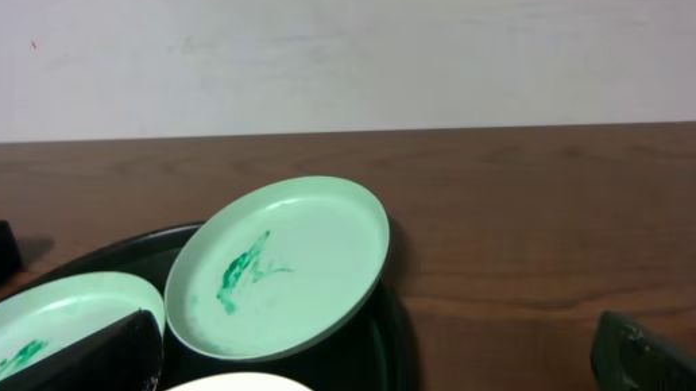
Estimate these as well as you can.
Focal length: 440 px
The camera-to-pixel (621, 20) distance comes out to 482 mm.
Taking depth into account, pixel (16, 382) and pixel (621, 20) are 597 mm apart.
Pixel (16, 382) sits 66 mm from the camera.
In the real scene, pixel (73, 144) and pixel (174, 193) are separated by 341 mm, point to point.
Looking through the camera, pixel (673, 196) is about 392 mm away.
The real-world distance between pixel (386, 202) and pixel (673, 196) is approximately 273 mm.
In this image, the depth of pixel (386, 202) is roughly 458 mm.
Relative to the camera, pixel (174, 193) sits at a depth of 549 mm.
